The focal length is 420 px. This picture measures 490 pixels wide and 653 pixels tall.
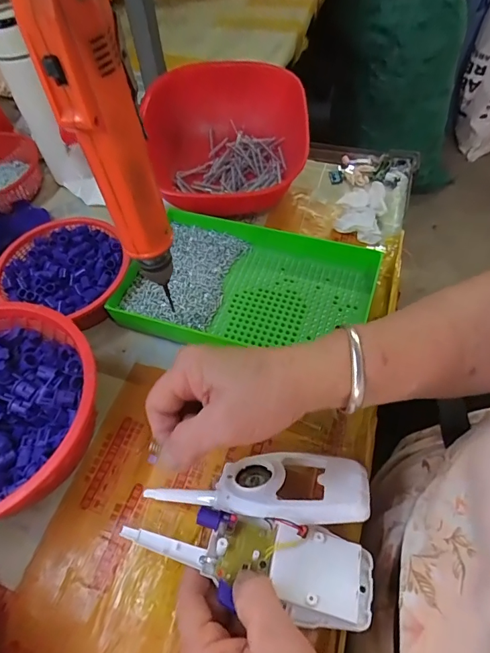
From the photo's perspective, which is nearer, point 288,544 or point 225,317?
point 288,544

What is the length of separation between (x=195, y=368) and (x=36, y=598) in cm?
21.7

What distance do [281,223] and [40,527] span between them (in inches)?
15.83

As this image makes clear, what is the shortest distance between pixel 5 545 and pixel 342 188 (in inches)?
20.11

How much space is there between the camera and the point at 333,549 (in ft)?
0.919

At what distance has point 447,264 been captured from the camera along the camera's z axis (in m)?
1.305

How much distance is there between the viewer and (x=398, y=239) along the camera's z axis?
0.471m

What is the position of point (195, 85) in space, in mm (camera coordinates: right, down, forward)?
(-60, -293, 508)

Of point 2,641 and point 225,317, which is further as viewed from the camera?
point 225,317

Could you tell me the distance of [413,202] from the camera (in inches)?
65.29

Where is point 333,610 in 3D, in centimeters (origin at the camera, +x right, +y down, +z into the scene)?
(5.4, 17.4, 25.6)

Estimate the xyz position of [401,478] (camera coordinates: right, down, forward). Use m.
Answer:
(0.140, 0.135, 0.373)

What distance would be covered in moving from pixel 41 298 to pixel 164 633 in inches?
12.24

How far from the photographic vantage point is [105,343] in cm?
42.4

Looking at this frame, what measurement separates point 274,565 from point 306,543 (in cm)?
2.6

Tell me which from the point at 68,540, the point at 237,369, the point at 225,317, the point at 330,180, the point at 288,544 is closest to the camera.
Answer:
the point at 237,369

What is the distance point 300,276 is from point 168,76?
0.285m

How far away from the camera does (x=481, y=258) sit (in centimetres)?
133.3

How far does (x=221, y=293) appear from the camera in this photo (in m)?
0.432

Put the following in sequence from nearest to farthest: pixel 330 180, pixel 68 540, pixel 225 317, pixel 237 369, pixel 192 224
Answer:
pixel 237 369, pixel 68 540, pixel 225 317, pixel 192 224, pixel 330 180

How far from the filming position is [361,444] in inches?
13.76

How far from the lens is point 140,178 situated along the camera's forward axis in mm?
237
